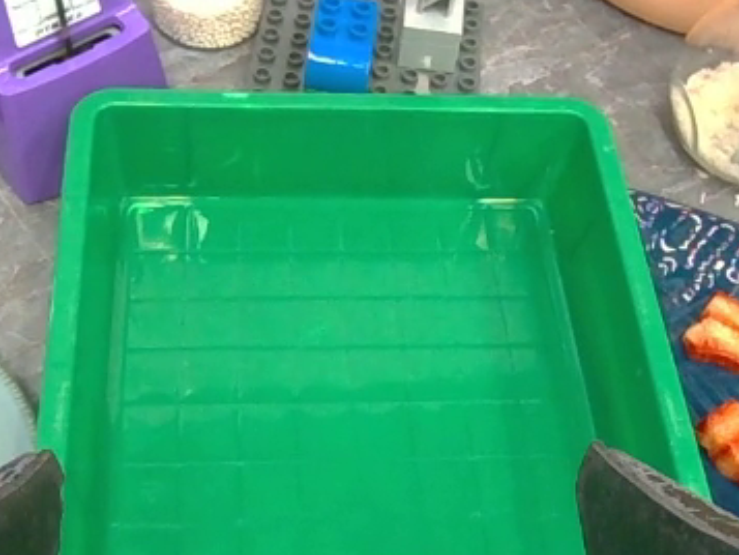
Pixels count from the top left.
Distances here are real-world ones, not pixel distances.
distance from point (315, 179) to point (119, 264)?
10.5 cm

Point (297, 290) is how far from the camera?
42.6 cm

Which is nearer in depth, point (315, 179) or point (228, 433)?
Point (228, 433)

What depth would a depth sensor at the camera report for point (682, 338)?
42.6 cm

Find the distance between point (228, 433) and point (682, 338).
21.7 cm

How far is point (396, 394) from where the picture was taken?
40.2 cm

